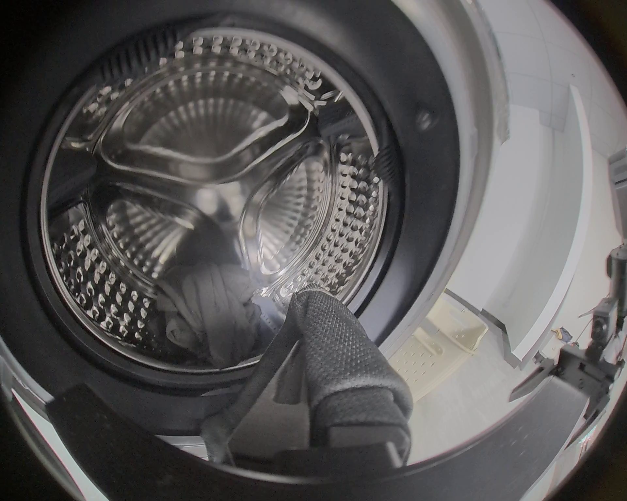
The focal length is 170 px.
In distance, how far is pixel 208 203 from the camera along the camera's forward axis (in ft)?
0.835

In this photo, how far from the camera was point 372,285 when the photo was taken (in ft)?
0.638

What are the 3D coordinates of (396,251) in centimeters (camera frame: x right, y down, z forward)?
(8.7, 0.1, 16.4)

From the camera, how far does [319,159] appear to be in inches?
13.77

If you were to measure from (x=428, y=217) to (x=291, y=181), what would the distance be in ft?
0.937

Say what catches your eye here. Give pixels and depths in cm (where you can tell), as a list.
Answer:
- garment (340,366)
- drum (197,131): 20.5 cm

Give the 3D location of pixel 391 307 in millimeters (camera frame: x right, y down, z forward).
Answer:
(87, 63, 172)

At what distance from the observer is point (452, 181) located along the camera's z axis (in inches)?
3.59

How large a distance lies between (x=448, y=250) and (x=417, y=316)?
0.081 m

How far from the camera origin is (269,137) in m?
0.270

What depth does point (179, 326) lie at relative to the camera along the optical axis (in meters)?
0.147

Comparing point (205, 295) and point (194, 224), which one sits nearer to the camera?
point (205, 295)

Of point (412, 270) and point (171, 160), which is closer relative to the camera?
point (412, 270)

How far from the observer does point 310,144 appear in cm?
31.8

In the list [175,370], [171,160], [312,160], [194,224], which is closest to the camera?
[175,370]

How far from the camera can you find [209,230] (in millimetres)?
274

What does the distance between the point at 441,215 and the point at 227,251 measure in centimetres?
32.8

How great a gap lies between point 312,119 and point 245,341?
400 millimetres
